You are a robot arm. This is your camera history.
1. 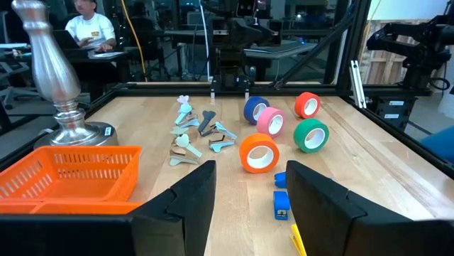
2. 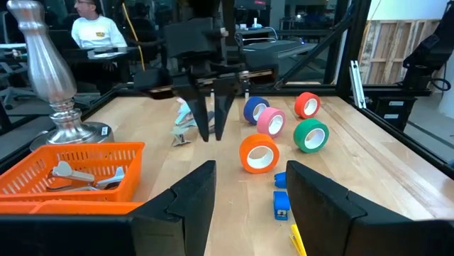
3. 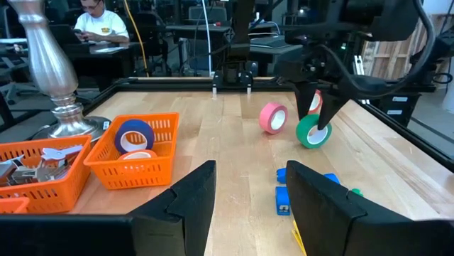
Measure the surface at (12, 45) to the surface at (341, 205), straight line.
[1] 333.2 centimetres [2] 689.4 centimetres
1
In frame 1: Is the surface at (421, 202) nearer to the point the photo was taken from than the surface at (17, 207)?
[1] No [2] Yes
1
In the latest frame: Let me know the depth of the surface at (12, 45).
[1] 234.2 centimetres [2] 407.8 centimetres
1
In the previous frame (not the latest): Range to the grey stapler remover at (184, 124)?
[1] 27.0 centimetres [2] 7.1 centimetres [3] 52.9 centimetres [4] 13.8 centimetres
3
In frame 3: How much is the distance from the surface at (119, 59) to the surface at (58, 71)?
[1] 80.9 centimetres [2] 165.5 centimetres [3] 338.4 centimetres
2
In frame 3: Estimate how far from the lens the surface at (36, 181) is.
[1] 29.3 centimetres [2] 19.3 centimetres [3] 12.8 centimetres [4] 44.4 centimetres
1
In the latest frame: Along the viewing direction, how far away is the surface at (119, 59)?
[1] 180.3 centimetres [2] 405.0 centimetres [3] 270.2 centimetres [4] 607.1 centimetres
1
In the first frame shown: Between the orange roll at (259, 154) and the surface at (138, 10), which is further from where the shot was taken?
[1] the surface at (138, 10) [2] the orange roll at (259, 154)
1
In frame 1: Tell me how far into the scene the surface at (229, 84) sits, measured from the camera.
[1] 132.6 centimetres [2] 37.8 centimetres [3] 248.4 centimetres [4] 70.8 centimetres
4
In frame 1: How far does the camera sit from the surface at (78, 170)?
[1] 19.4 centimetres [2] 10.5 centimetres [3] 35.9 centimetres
3
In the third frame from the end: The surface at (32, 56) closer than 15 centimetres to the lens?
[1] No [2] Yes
1
